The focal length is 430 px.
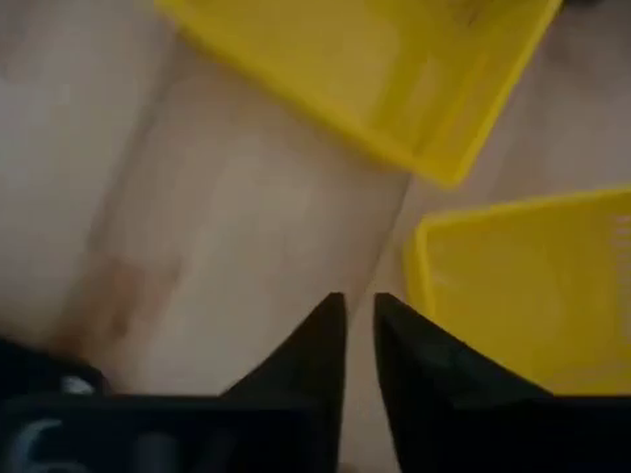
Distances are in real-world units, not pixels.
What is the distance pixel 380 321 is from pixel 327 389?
0.105 ft

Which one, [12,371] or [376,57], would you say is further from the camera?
[376,57]

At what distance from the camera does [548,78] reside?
0.25 m

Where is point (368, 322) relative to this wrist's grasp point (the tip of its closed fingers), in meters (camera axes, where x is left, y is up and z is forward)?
(-0.016, -0.027, 0.122)

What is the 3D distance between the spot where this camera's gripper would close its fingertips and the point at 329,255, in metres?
0.12

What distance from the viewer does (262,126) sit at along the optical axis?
21.6cm

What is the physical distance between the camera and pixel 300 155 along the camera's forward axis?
0.723ft

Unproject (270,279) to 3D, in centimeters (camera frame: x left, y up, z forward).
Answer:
(2.3, -2.2, 21.9)

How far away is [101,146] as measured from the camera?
0.20 metres

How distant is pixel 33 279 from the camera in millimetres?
194

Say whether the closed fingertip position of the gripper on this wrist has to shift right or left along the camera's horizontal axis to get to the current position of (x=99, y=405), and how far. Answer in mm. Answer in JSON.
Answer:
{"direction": "left", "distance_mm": 31}

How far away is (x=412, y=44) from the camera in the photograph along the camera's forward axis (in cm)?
22.8

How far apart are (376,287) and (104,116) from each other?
159 millimetres

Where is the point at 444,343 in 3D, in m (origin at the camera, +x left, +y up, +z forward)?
(-0.023, -0.019, 0.075)

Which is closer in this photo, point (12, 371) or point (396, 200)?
point (12, 371)

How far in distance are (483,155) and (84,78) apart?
8.29 inches

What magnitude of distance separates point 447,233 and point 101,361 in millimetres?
188

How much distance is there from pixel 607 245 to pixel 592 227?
15 millimetres

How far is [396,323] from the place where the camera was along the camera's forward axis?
0.08m

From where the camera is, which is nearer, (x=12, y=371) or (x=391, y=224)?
(x=12, y=371)

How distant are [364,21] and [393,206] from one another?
9.9cm

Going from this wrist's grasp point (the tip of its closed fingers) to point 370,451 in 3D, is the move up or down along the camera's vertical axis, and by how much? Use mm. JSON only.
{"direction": "down", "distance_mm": 100}

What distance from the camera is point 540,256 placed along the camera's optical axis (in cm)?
24.8

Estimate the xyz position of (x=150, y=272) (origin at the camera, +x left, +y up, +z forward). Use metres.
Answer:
(0.079, -0.017, 0.205)

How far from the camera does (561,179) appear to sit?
10.15 inches
